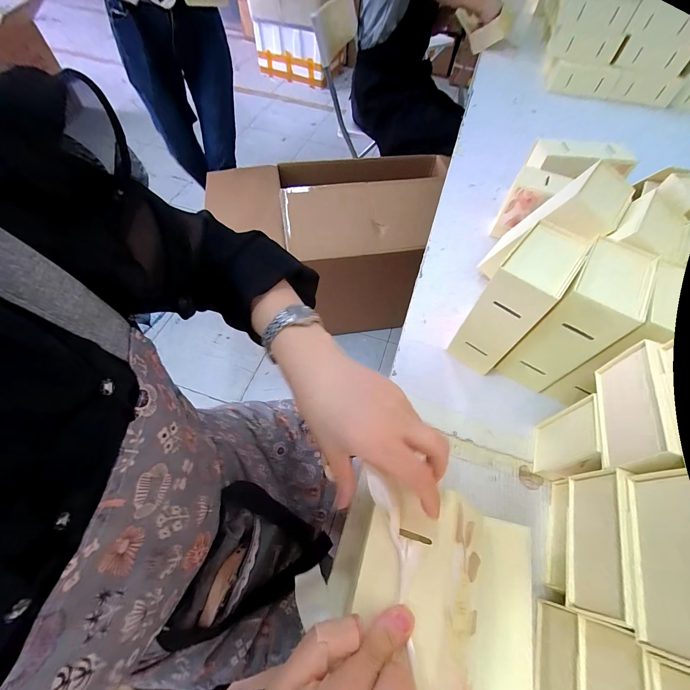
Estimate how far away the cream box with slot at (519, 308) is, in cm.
36.8
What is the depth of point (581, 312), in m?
0.320
